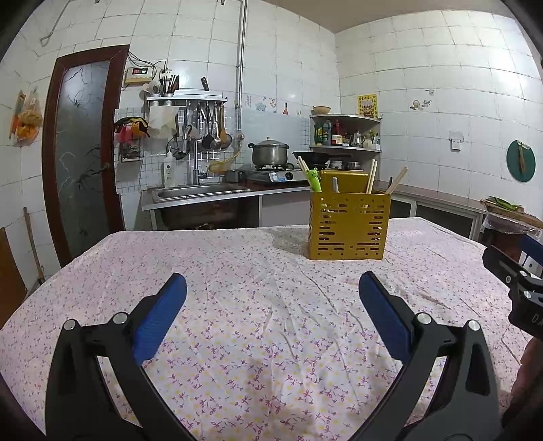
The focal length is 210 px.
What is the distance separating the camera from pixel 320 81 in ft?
6.31

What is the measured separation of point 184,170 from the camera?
54.26 inches

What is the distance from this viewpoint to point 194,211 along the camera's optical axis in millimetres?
1019

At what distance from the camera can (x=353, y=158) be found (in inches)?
84.43

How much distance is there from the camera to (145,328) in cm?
6.3

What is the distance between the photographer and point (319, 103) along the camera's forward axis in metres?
1.99

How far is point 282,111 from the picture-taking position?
5.745 feet

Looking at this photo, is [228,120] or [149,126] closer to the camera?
[149,126]

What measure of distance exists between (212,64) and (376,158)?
70.76 inches

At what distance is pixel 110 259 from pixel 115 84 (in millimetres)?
1376

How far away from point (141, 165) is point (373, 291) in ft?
4.97

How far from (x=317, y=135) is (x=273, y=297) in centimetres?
200.6

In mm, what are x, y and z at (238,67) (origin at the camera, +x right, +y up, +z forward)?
(-267, 1225, 1395)

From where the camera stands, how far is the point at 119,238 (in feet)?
1.47

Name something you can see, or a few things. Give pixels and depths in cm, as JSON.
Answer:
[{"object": "cloth", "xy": [238, 271], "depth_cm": 33.9}]

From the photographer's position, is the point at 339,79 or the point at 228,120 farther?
the point at 339,79

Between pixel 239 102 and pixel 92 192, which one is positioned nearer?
pixel 92 192

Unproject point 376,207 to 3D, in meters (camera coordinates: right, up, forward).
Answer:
(0.194, 0.017, 0.352)
